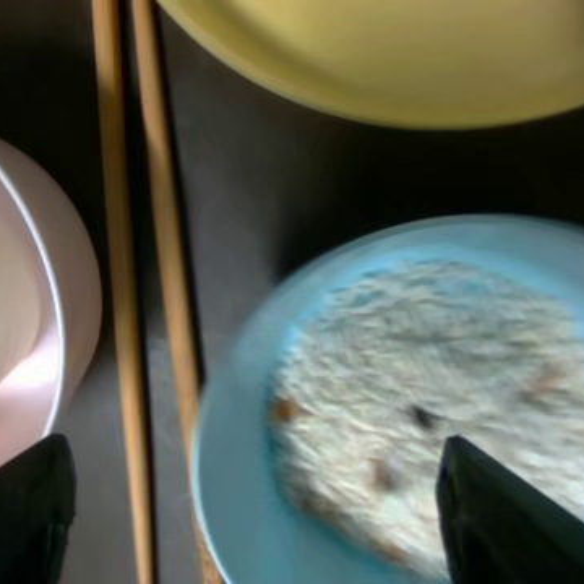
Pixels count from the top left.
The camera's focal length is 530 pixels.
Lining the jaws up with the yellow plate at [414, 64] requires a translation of 43 mm right and 68 mm up.
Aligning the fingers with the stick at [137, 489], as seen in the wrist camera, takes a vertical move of 69 mm down.
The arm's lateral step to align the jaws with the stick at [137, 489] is 40 mm left.
